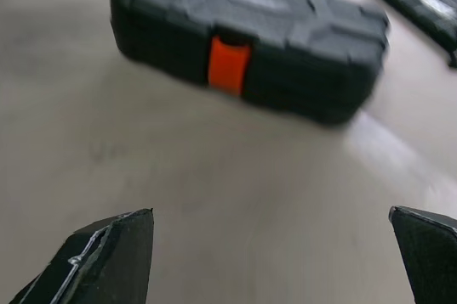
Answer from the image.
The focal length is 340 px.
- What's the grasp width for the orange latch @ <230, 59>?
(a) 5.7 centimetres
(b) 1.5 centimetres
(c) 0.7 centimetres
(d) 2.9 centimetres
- (d)
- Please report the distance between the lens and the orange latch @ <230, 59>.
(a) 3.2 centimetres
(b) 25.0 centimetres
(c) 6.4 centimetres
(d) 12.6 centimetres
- (b)
